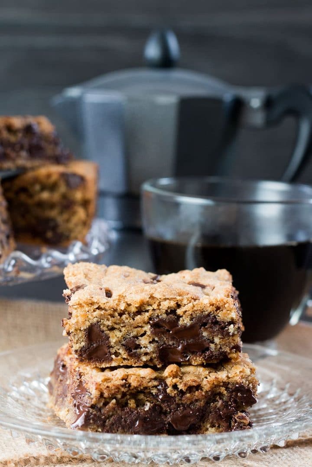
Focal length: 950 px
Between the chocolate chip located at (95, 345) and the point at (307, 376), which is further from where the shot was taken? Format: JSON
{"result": "point at (307, 376)"}
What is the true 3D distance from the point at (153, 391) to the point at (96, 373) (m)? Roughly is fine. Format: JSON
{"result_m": 0.02}
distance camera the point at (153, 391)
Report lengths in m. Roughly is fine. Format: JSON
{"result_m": 0.32}
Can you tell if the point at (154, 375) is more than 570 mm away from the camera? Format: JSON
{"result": false}
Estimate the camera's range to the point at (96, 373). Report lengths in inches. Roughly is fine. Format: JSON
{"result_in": 13}
